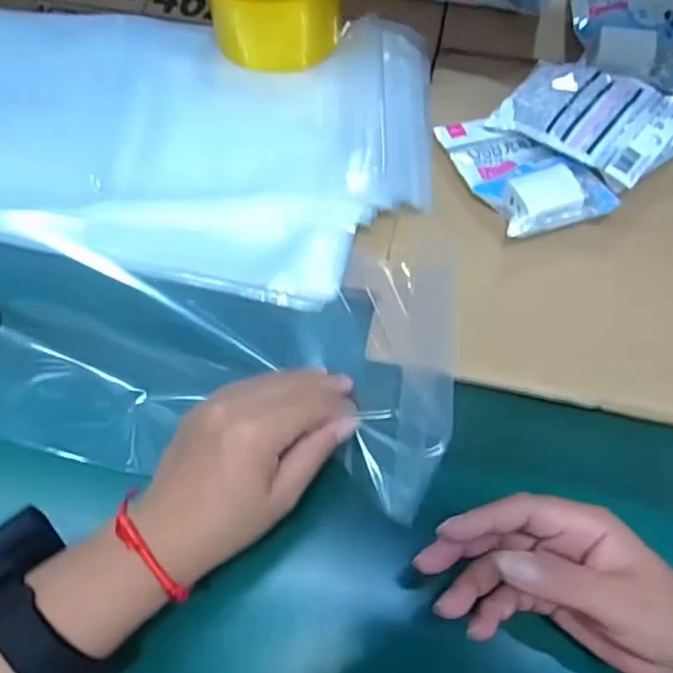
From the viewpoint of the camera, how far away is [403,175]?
476mm

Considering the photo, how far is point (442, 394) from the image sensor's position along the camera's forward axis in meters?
0.363

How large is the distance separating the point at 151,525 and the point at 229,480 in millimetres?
48

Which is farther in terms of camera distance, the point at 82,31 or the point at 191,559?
the point at 82,31

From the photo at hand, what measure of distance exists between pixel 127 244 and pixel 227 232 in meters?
0.072

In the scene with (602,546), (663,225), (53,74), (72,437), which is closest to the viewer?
(602,546)

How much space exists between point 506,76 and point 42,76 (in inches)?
15.46

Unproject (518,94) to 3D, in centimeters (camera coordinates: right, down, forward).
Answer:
(14.6, -18.8, 49.6)

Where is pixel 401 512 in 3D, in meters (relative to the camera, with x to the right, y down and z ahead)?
(0.037, 0.103, 0.330)

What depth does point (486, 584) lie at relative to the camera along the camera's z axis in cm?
29.7

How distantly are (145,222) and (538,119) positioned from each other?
31.1 cm

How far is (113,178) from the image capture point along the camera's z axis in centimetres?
46.6

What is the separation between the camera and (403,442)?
33.6 centimetres

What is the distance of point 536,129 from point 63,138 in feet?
1.208

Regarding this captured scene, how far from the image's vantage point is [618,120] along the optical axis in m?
0.471

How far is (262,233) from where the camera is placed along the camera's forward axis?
46.0 centimetres

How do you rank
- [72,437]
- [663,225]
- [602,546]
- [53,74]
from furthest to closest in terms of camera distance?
[53,74] → [663,225] → [72,437] → [602,546]

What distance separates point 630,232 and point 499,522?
280 millimetres

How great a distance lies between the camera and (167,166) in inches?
18.84

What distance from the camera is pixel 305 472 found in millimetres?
322

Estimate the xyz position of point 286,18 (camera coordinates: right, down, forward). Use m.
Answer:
(-0.040, -0.257, 0.524)

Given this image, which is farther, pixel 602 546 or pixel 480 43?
pixel 480 43

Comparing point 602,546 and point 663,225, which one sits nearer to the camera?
point 602,546
